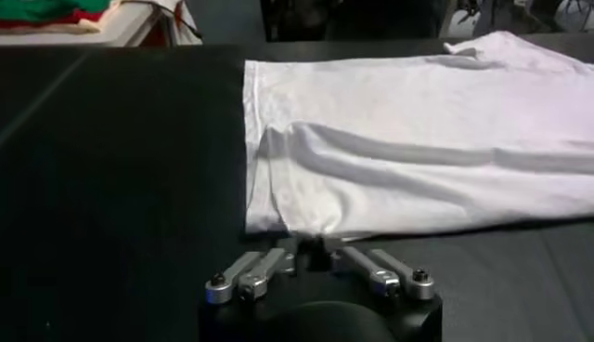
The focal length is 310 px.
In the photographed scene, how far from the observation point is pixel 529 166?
283 millimetres

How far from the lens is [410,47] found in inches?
16.42

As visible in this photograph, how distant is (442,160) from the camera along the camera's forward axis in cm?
28.6

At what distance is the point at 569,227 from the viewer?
257 millimetres

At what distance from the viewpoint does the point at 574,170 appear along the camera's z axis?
0.919 ft
